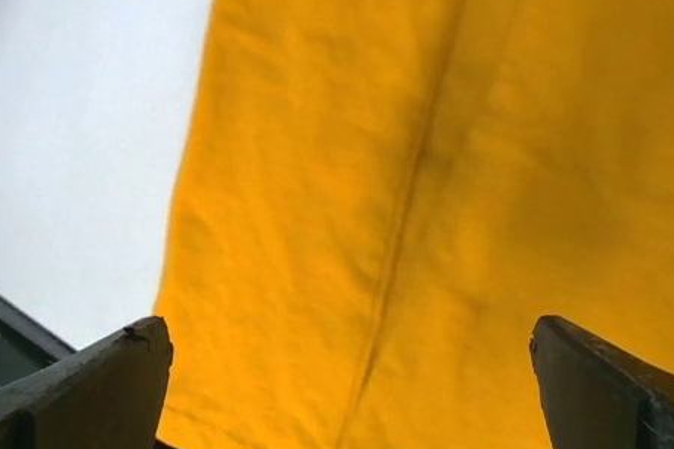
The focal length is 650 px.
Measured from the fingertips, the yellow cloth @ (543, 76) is 116 millimetres away.
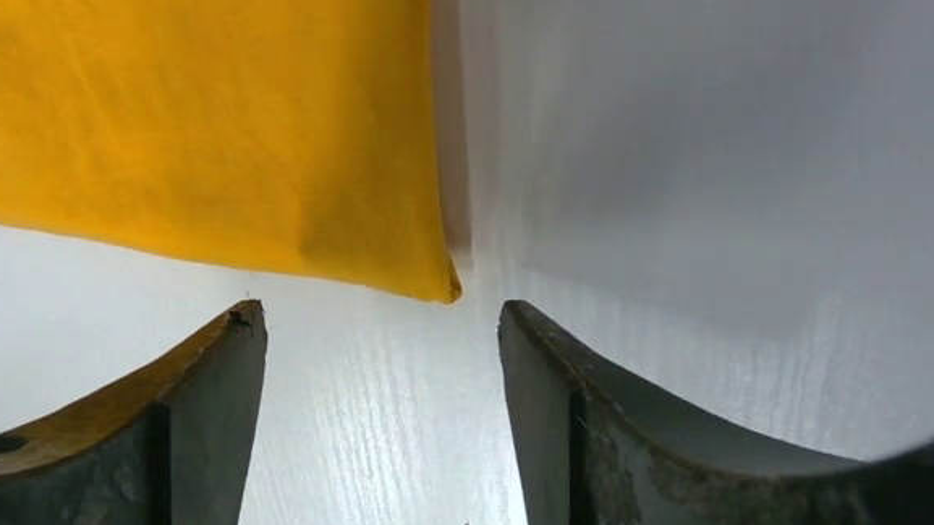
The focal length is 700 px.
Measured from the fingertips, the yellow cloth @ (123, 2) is 101 millimetres away.
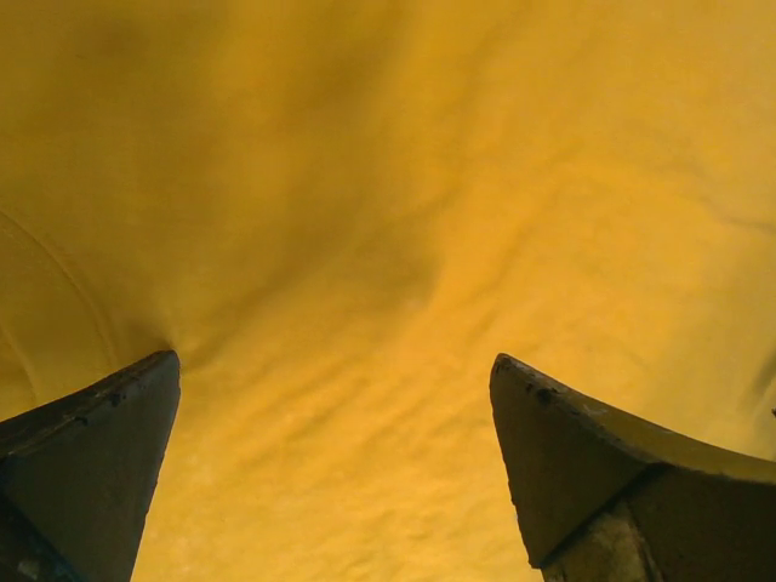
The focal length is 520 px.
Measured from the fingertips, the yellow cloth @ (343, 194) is 48 millimetres away.
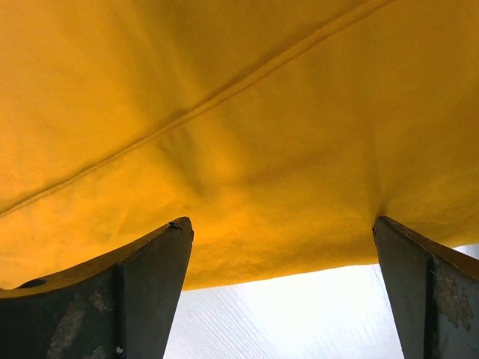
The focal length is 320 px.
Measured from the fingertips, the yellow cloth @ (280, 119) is 47 millimetres away.
